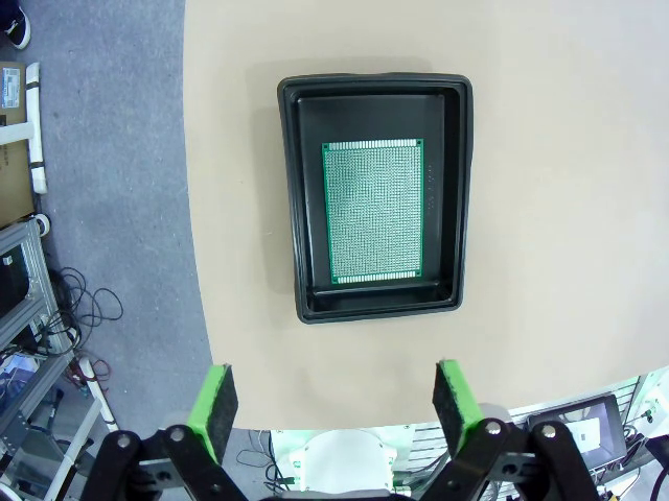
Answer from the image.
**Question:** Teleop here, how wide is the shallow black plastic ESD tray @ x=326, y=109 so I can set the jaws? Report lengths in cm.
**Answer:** 13.4 centimetres

